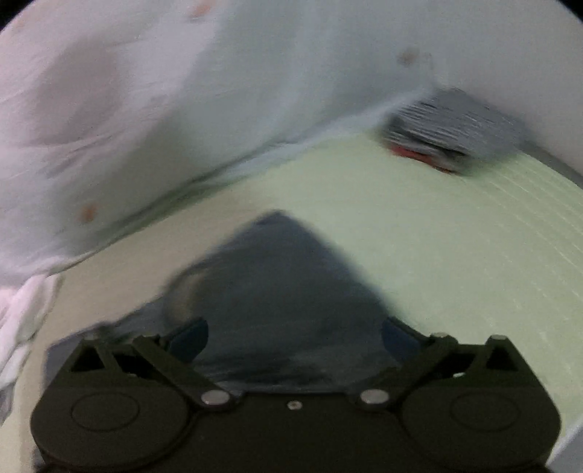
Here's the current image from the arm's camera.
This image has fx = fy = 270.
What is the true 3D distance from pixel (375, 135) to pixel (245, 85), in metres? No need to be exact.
0.28 metres
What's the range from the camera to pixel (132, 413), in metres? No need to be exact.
0.04 metres
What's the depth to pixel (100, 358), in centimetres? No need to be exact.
6 centimetres
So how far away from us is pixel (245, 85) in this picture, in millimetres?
406 millimetres
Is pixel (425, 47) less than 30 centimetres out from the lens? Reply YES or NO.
NO
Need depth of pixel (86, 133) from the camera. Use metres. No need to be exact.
0.35 metres
